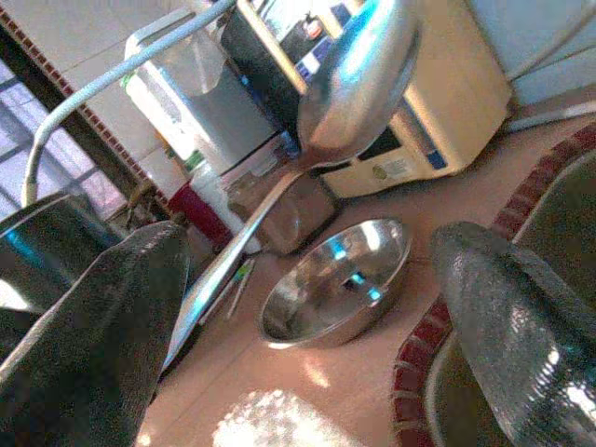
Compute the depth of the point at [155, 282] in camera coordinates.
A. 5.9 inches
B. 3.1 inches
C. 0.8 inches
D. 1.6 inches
B
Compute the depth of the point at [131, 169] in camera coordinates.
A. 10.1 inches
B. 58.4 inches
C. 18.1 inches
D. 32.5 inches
D
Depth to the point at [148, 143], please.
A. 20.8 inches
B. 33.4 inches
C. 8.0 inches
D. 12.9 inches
B
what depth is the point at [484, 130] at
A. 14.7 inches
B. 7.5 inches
A
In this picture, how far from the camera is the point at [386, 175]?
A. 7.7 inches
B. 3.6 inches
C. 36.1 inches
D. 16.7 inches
D
